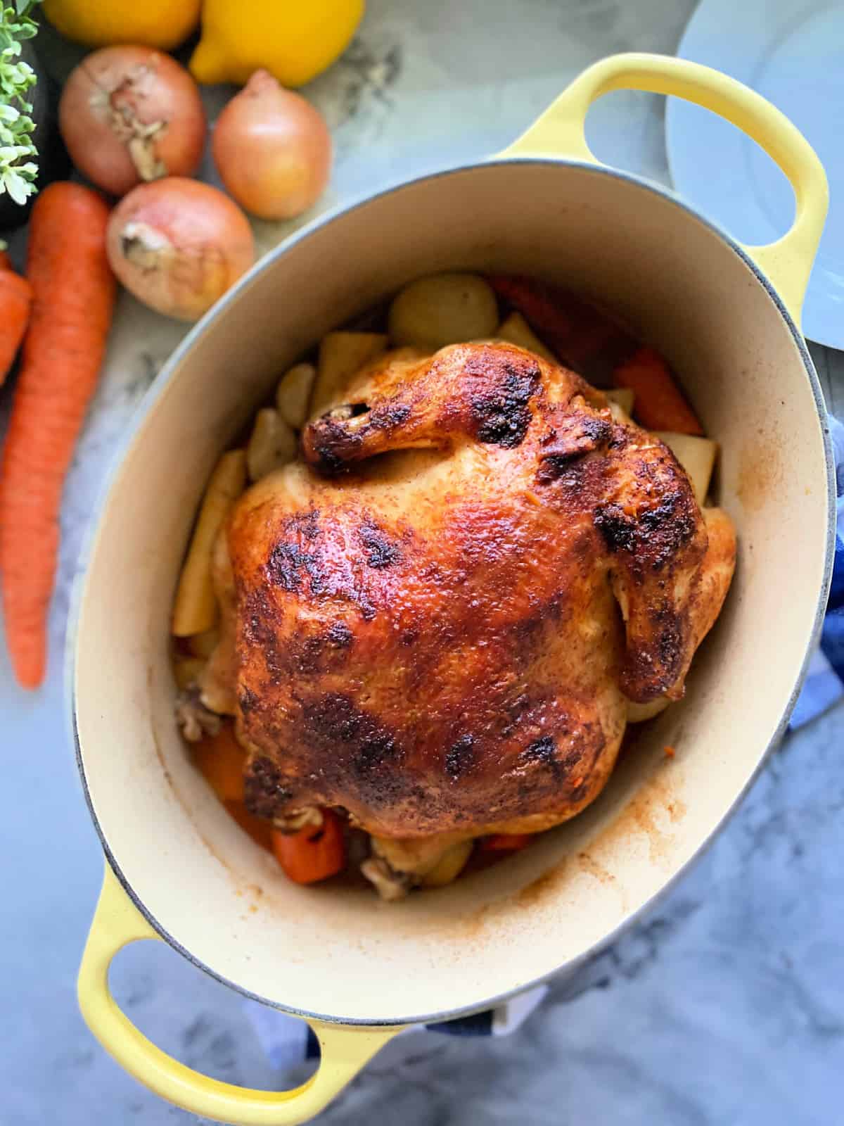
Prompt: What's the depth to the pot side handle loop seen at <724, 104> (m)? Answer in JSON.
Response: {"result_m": 0.531}

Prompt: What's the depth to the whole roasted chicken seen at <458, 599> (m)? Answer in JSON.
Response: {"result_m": 0.532}

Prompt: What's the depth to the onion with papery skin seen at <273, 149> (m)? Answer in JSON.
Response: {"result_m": 0.618}

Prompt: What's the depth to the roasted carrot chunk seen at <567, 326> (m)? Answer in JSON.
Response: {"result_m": 0.643}

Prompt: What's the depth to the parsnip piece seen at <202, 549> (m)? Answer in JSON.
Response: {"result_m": 0.616}

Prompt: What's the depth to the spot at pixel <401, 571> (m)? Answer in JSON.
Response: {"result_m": 0.536}

